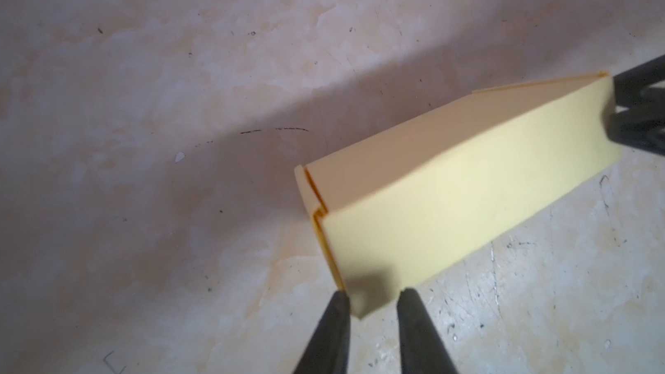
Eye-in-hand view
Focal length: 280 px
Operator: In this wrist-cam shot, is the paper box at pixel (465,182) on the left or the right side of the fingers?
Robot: right
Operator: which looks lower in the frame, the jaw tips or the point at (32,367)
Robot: the point at (32,367)
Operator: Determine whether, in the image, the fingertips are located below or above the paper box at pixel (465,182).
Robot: below
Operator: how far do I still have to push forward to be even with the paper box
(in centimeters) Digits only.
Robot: 3.0
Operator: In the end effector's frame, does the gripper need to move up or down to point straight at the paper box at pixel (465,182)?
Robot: up
